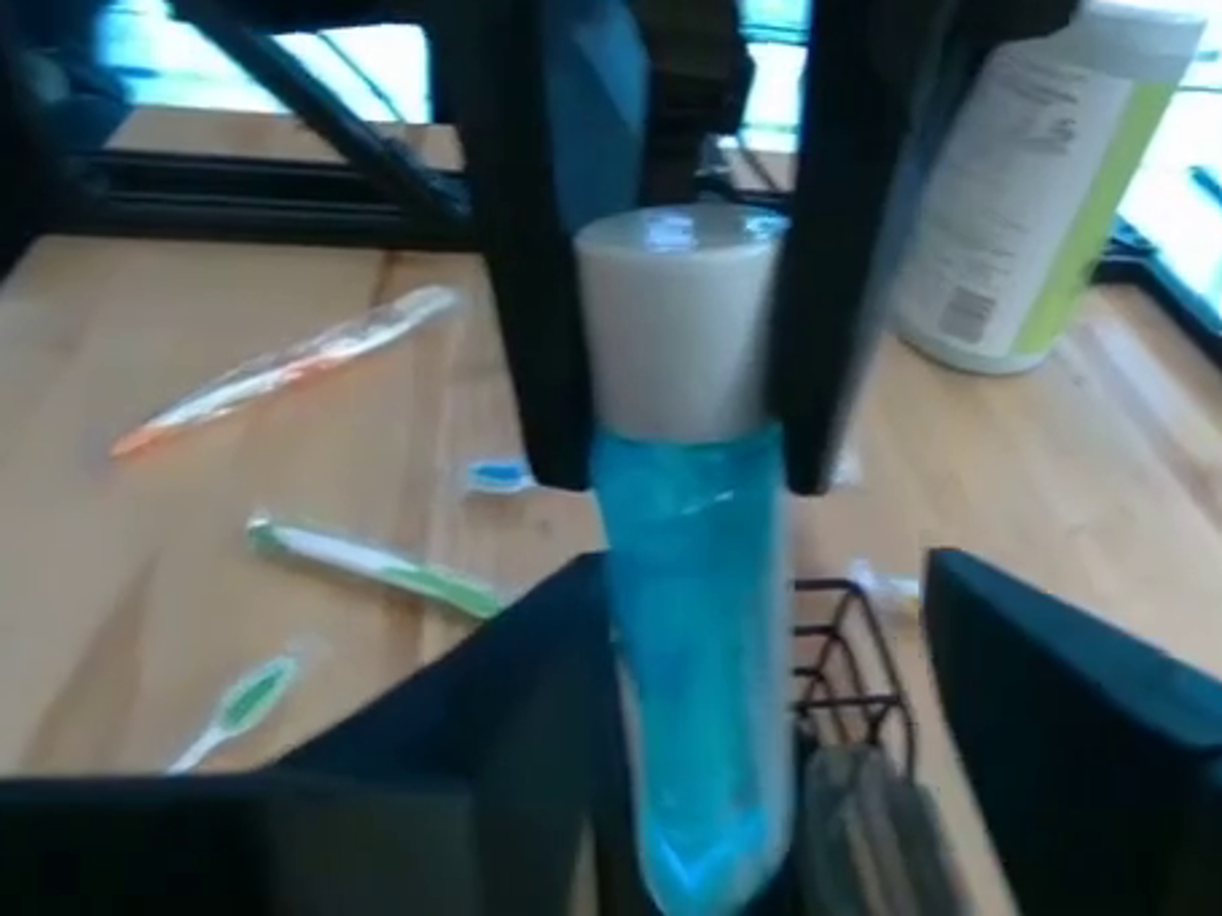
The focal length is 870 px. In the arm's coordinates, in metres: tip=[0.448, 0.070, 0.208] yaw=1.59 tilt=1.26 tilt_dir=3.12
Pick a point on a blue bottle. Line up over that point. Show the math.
Blue bottle: at (691, 624)
Where the gripper would land: (783, 579)
Error right in the image ≈ -0.012 m
Error up in the image ≈ -0.013 m
Image right, in the arm's axes = (cos(yaw), sin(yaw)) = (cos(1.59), sin(1.59)) = (-0.019, 1.000)
Image up, in the arm's axes = (-sin(yaw), cos(yaw)) = (-1.000, -0.019)
Move = error right × image right + error up × image up = -0.012 × (-0.019, 1.000) + (-0.013) × (-1.000, -0.019) = (0.013, -0.012) m
Target = tip + move = (0.448, 0.070) + (0.013, -0.012) = (0.461, 0.058) m
Length of the move = √(0.013² + (-0.012)²) = 0.018 m
Lined up before moving (within 0.02 m)? 0.018 < 0.02, so yes
